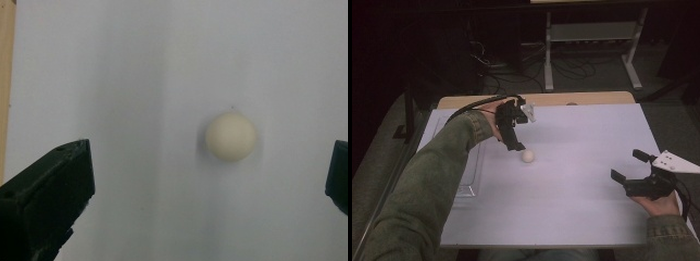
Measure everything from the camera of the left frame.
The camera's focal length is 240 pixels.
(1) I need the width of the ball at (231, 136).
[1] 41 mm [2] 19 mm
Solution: 1
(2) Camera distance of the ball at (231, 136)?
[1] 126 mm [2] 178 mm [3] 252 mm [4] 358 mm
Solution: 2
